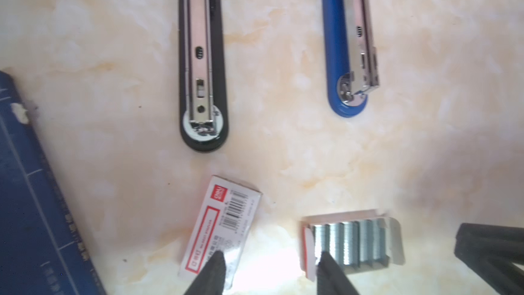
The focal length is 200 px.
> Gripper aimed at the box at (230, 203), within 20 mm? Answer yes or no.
No
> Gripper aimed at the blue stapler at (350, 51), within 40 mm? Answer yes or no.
No
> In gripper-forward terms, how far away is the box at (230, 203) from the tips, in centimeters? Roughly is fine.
Around 6 cm
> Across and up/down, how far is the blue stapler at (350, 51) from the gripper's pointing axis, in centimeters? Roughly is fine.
Right: 7 cm; up: 8 cm
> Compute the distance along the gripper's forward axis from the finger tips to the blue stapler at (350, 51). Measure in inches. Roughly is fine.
Around 5 in
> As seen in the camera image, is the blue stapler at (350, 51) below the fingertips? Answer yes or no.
No
